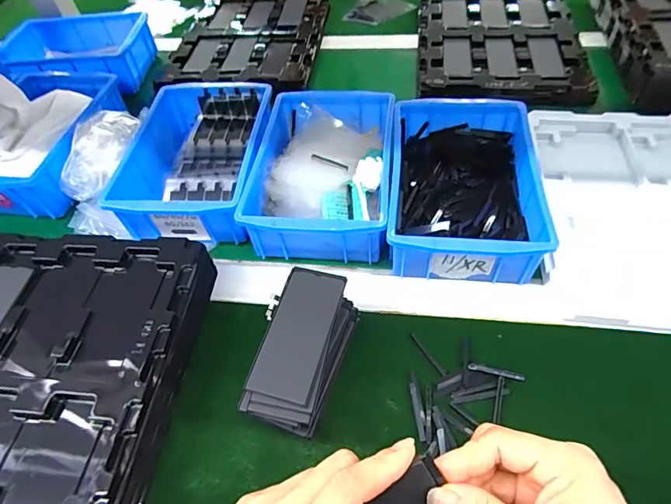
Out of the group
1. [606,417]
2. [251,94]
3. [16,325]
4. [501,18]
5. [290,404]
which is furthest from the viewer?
[501,18]

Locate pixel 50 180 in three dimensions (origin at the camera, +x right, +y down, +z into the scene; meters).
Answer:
(-0.295, -0.074, 0.446)

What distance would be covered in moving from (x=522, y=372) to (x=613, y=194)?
0.225 meters

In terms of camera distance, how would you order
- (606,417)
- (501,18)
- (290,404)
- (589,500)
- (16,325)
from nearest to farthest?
(589,500) → (290,404) → (606,417) → (16,325) → (501,18)

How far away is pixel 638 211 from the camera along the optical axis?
416 mm

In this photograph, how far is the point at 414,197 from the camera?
16.92 inches

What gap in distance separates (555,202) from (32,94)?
24.44 inches

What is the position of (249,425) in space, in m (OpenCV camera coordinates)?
(-0.065, 0.131, 0.327)

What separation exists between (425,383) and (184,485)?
0.189 metres

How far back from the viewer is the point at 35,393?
313mm

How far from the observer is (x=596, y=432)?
0.309m

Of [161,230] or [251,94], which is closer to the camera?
[161,230]

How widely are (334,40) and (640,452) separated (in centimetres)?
63.7

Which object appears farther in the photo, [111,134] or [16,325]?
[111,134]

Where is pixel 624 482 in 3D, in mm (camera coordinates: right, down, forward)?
(194, 154, 288)

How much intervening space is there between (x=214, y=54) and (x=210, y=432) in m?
0.544

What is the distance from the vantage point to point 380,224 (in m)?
0.361

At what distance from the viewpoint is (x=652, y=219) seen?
40.6 cm

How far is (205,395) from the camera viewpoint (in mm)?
343

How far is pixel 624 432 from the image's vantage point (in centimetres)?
31.0

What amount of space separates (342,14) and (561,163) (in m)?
0.471

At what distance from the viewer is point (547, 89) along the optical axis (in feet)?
1.770

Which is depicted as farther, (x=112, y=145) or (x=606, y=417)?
(x=112, y=145)
